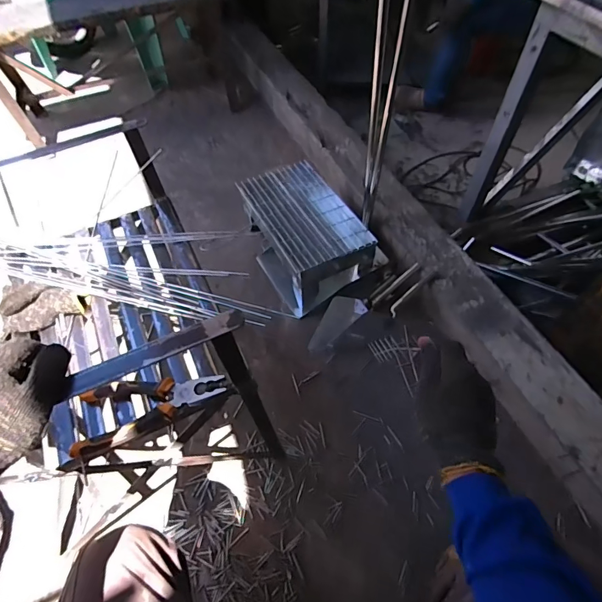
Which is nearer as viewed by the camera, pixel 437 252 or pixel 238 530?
pixel 238 530

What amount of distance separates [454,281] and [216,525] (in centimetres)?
78.3

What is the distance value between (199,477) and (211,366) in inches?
17.28

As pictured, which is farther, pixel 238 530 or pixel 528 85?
pixel 528 85

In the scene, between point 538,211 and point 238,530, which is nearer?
point 238,530

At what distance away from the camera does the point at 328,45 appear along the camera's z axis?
2093mm

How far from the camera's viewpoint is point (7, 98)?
4.711 ft

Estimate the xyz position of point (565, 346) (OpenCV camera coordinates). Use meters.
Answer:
(0.624, 0.108, 0.977)

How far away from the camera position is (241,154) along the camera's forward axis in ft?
5.23

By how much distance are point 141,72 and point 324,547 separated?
1.89m

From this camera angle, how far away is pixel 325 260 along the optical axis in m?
1.01

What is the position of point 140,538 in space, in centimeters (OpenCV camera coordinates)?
(-19.2, 28.5, 49.6)

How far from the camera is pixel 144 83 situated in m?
1.79

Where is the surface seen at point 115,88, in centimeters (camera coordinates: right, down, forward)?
(-81.3, -93.1, 181.7)

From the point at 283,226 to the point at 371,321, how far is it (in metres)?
0.34

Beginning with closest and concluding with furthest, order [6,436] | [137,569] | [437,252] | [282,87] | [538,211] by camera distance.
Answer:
1. [6,436]
2. [137,569]
3. [437,252]
4. [538,211]
5. [282,87]

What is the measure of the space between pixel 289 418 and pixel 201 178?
101.0 centimetres

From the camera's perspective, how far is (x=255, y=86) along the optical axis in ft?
5.72

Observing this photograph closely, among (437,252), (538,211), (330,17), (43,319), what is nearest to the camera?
(43,319)

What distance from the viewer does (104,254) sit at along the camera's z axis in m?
0.71

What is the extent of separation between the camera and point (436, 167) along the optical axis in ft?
6.32

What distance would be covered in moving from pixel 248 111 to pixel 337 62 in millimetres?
746

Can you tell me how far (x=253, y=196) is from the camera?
1164 mm
